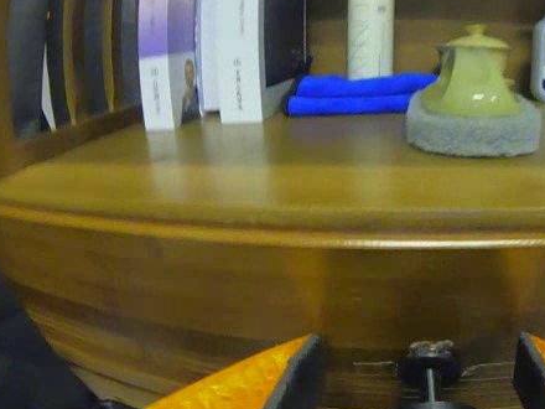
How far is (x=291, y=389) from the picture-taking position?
0.365 ft

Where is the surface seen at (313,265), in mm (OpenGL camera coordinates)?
(13, -23, -131)

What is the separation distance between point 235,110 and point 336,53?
0.20 m

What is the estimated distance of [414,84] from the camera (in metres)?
0.29

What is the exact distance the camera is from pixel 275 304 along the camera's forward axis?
143 mm

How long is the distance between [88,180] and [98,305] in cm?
6.9

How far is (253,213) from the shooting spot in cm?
14.0

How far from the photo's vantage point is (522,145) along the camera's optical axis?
16.0 centimetres

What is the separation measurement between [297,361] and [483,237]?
0.08 metres

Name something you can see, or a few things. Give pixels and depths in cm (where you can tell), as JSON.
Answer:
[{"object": "dark knob", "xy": [432, 402]}, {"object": "smooth bench", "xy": [372, 181], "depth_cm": 15.2}, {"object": "folded blue cloth", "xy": [353, 89], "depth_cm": 29.4}, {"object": "yellow-green lidded pot", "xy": [473, 76], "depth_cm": 17.0}, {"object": "wooden cabinet", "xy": [421, 280], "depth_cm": 12.1}, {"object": "tall white pump bottle", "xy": [370, 10], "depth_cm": 31.5}]

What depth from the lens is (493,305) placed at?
0.381 feet

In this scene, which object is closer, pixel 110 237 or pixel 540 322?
pixel 540 322

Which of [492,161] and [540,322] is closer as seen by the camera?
[540,322]

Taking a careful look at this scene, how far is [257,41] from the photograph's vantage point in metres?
0.27

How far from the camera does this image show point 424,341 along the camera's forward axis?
0.427 feet

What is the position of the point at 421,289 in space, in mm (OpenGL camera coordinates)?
(46, -32, -122)

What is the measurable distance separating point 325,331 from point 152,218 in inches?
3.15

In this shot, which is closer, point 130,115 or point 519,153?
point 519,153
